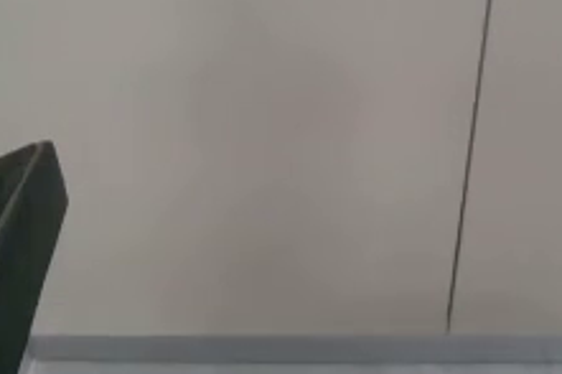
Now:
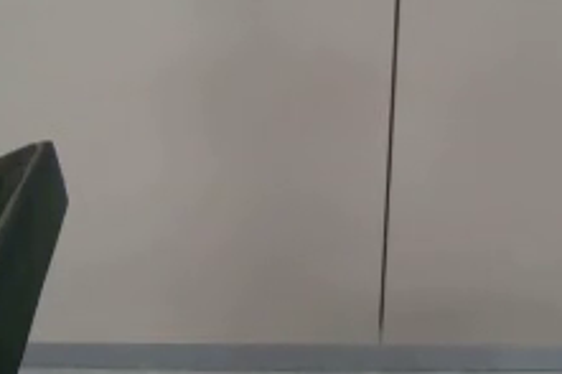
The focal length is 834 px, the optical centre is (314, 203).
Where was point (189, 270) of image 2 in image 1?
[263, 263]
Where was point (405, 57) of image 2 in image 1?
[494, 49]
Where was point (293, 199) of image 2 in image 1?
[372, 191]
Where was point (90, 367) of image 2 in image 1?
[150, 361]
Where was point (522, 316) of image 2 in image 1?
out of view
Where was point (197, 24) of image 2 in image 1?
[290, 16]
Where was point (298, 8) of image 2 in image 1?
[393, 1]
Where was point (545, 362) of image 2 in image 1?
out of view
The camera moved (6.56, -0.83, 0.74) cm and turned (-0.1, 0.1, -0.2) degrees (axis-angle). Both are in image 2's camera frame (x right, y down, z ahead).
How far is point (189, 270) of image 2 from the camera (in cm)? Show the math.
In image 1: (263, 263)
Lens distortion: small
With the camera's turn undone = (263, 263) rotated by (0.1, -0.1, 0.2) degrees = (261, 261)
Disparity in x = 261 - 189 = 72 px
Pixels from centre = 261 - 314 = -53 px
Depth = (focal length * move right - pixels from centre * move ahead) / disparity = (834 * 6.56 - (-53) * 0.74) / 72 = (5471.04 - (-39.22)) / 72 = 5510.26 / 72 = 76.5 cm
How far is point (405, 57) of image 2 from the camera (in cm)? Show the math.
In image 1: (494, 49)
Lens distortion: small
With the camera's turn undone = (494, 49) rotated by (0.1, -0.1, 0.2) degrees = (493, 48)
Disparity in x = 493 - 405 = 88 px
Pixels from centre = 493 - 314 = 179 px
Depth = (focal length * move right - pixels from centre * move ahead) / disparity = (834 * 6.56 - 179 * 0.74) / 88 = (5471.04 - 132.46) / 88 = 5338.58 / 88 = 60.7 cm
